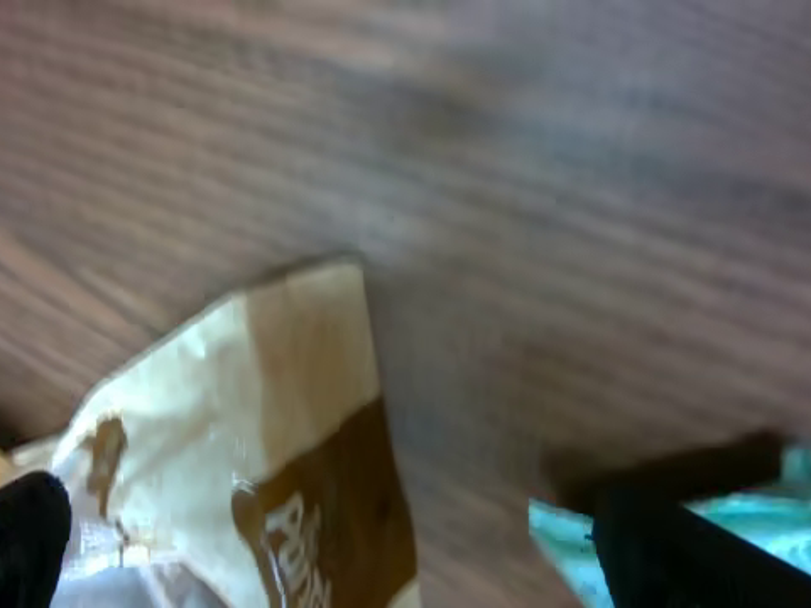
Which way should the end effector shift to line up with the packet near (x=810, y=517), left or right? right
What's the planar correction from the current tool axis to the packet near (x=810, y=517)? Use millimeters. right: 115, down: 31
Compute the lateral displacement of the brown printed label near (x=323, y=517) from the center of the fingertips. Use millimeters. left: 3
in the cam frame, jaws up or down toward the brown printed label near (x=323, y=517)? down
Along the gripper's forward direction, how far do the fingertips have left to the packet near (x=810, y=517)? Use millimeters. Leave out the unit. 27
